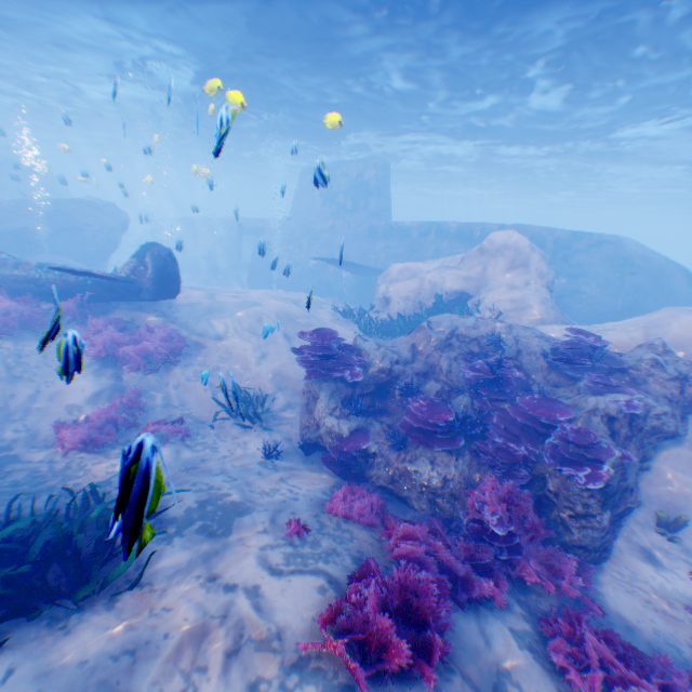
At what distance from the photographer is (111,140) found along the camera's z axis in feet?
121

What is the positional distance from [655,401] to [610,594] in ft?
12.1

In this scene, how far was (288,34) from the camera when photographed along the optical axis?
46.0ft

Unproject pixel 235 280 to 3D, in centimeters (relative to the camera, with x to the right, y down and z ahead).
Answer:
(-1015, -599, 3169)

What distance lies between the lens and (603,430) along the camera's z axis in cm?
648

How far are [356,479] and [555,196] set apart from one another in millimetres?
51606

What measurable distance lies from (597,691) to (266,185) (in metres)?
69.3

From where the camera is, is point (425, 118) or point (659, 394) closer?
point (659, 394)

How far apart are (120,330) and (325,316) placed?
24.4 ft

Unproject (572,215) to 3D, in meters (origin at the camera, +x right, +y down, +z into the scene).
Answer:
(41.67, -23.97, 63.66)

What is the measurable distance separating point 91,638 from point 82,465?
446cm

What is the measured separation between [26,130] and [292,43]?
3920cm

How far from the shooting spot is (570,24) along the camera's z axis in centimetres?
1180

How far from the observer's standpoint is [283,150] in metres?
34.4

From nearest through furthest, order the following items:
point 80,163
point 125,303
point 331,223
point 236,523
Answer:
point 236,523, point 125,303, point 331,223, point 80,163

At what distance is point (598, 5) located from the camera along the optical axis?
10.8 m

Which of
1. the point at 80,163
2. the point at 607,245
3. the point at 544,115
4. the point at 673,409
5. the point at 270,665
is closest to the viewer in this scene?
the point at 270,665

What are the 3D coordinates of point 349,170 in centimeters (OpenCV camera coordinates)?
(30, -1393, 2744)

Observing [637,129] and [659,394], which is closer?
[659,394]

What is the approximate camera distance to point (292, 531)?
526cm

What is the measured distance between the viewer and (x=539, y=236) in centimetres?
1975

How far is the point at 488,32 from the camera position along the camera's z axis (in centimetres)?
1270

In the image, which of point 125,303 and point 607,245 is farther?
point 607,245
